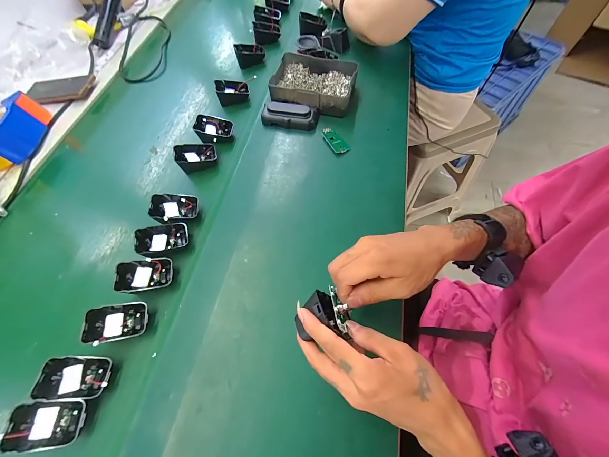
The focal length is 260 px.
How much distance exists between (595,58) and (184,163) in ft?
8.42

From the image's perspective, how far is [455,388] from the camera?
0.37 metres

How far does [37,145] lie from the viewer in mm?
534

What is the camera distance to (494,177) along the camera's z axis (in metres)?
1.27

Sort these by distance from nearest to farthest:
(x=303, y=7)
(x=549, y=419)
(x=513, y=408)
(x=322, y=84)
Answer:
(x=549, y=419), (x=513, y=408), (x=322, y=84), (x=303, y=7)

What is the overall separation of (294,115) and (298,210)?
19.7cm

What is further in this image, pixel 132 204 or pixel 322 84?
pixel 132 204

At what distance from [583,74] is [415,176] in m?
1.68

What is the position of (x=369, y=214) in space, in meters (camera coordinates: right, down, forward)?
(0.110, -0.024, 0.432)

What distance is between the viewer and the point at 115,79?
61.4 centimetres

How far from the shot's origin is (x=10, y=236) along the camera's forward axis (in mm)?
487

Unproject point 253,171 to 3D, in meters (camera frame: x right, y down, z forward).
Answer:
(-0.088, -0.099, 0.447)

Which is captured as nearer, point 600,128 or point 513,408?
point 513,408

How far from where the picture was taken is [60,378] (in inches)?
11.90

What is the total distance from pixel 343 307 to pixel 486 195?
1.29 metres

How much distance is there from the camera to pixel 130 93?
640 millimetres

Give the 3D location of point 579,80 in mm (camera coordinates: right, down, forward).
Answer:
(1659, -890, 1542)

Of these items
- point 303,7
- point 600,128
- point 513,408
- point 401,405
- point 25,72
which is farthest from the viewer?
point 600,128

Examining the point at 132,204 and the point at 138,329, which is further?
the point at 132,204

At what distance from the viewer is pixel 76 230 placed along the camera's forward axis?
1.884 feet

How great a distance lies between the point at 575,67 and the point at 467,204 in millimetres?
1342

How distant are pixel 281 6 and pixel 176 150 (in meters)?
0.58

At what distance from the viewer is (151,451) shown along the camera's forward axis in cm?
28.4
